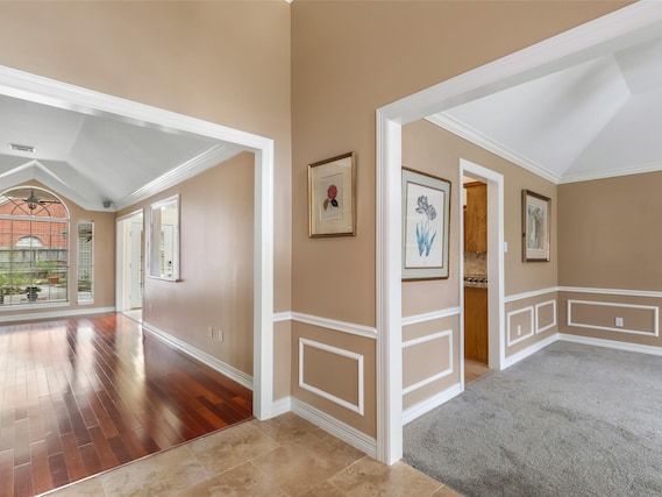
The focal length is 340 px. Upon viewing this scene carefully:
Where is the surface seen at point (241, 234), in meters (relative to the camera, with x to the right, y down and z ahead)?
(-0.92, -0.14, 3.52)

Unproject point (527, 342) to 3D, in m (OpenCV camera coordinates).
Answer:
(2.52, 1.21, 4.35)

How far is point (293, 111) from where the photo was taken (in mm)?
2876

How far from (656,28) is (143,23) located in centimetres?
261

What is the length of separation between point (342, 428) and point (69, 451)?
1816 millimetres

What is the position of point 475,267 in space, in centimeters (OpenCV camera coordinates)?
(181, 23, 426)

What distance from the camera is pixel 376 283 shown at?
2173 mm

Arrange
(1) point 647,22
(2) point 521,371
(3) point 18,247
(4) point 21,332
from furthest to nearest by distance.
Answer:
(3) point 18,247
(4) point 21,332
(2) point 521,371
(1) point 647,22

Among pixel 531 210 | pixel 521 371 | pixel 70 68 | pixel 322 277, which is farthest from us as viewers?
pixel 531 210

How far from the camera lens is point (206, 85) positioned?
2430 mm

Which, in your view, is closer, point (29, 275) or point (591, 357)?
point (591, 357)

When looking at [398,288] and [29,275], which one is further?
[29,275]

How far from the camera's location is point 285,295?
283 centimetres

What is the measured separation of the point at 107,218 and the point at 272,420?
24.2 ft

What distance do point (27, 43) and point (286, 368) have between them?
259cm

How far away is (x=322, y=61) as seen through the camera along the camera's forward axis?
8.59 ft

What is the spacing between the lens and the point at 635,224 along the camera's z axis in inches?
180

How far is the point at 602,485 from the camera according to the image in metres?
1.91

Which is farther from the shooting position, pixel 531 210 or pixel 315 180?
pixel 531 210

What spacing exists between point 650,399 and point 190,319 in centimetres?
497

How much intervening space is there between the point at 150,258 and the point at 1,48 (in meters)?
4.46

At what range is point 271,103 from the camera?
2787 mm

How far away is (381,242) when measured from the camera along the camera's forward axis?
7.01 ft
